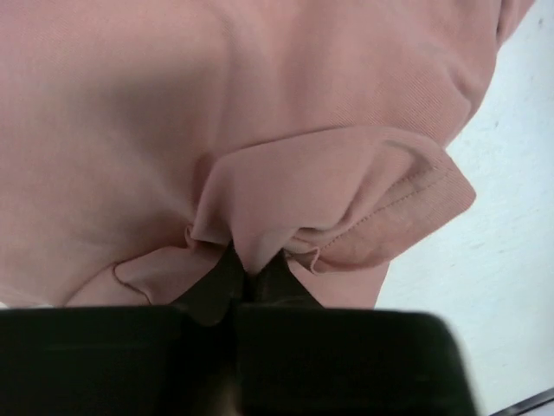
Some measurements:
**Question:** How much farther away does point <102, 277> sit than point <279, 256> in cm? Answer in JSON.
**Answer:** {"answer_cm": 4.0}

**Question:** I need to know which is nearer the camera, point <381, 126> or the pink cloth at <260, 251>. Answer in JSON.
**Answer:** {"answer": "pink cloth at <260, 251>"}

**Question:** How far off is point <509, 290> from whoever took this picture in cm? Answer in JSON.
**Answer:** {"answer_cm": 25.9}

